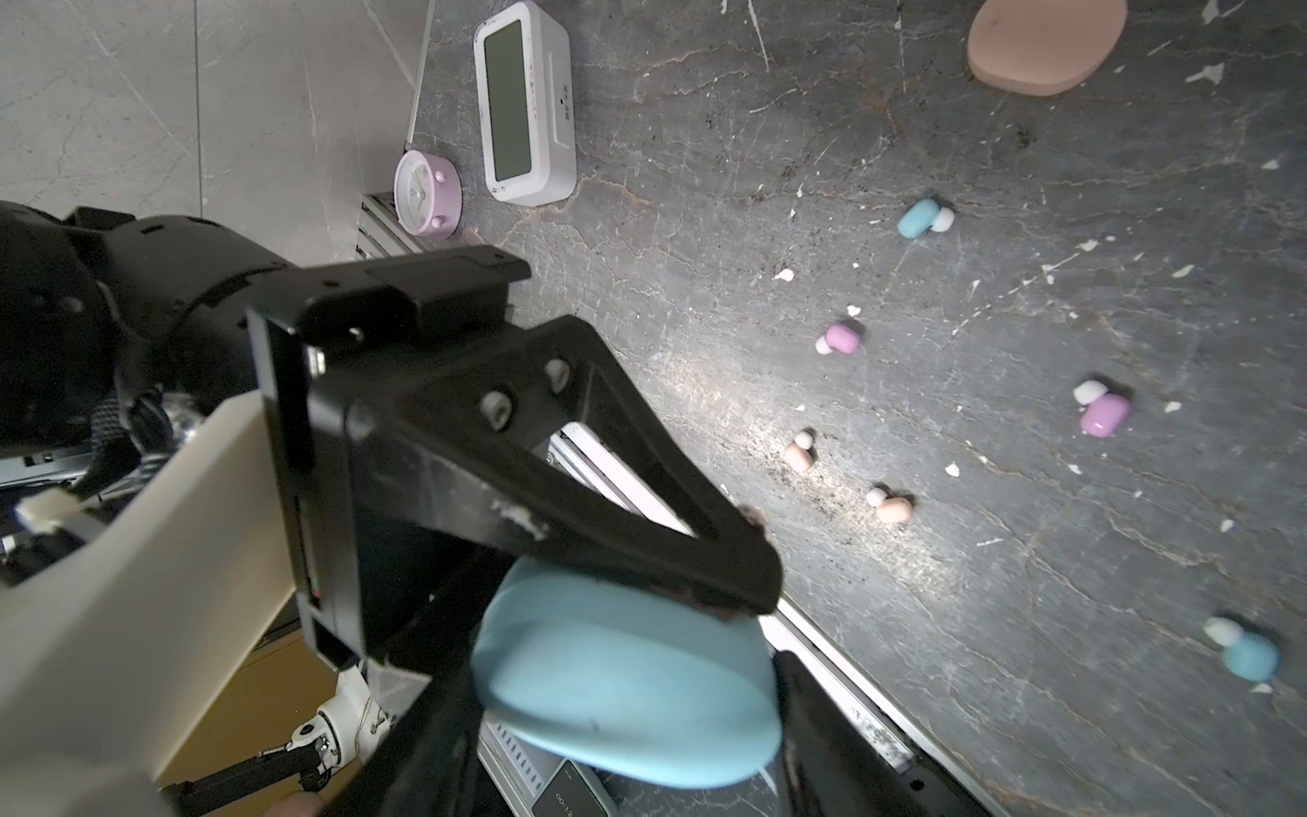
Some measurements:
### If the lilac alarm clock at (427, 191) tows the earbuds at (892, 508) behind it, which way is the pair heading in the image, right or left?
left

### If the image were rotated by 180 degrees, would the lilac alarm clock at (427, 191) lie to the right or left of the earbuds at (892, 508)?
right

### Say the peach case at (1047, 43) is blown leftward. Does it drift toward the middle or the edge of the image?
the middle

